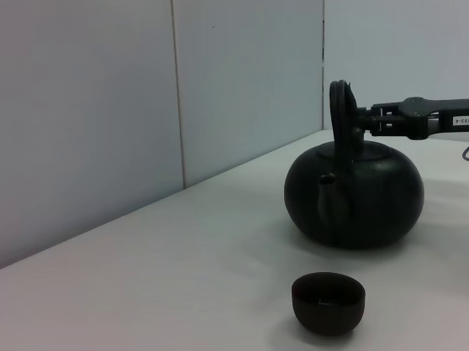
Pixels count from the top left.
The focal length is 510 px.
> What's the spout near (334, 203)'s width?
28mm
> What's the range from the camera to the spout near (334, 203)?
427mm
